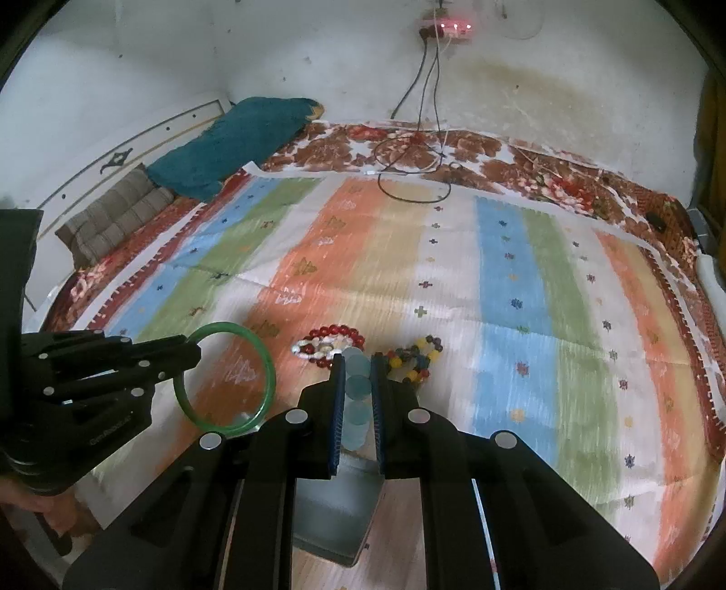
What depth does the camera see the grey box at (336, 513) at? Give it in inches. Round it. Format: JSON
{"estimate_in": 8}

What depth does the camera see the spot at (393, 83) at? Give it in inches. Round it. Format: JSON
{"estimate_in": 30}

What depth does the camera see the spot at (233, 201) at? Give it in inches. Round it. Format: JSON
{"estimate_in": 25}

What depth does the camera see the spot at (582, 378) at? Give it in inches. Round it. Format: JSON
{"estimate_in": 11}

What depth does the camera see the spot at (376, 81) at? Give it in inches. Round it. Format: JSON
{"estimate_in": 30}

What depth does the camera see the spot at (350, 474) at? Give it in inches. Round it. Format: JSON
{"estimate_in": 9}

